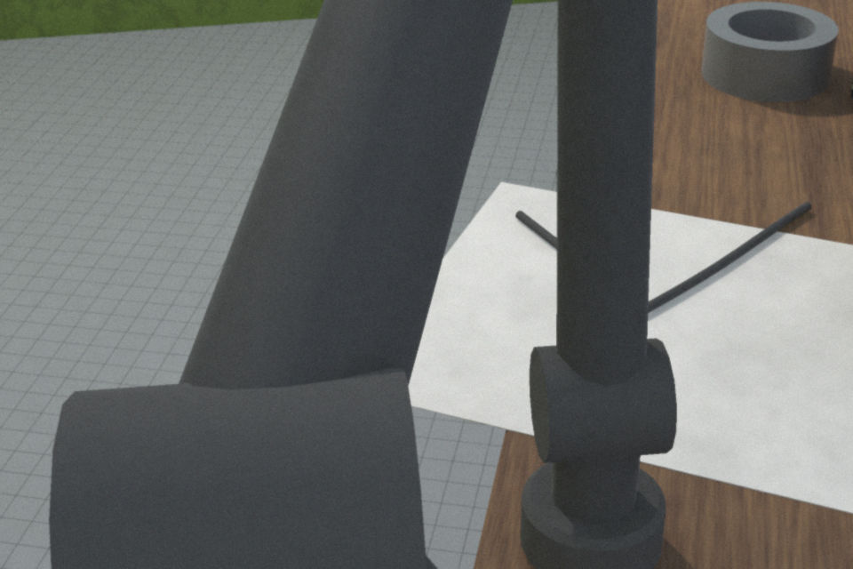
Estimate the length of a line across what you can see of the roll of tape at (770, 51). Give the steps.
Real size ≈ 11.1 cm
Edges: (703, 45), (832, 58)
Apparent size = √((832 - 703)² + (58 - 45)²) = 130 px
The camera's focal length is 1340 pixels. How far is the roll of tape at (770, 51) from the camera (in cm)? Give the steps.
Depth = focal length × real size / apparent size = 1340 × 11.1 / 130 = 114.4 cm
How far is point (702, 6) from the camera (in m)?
1.36
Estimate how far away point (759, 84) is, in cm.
116.1
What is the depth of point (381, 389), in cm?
23.9
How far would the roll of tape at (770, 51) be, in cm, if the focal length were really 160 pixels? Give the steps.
Depth = focal length × real size / apparent size = 160 × 11.1 / 130 = 13.7 cm
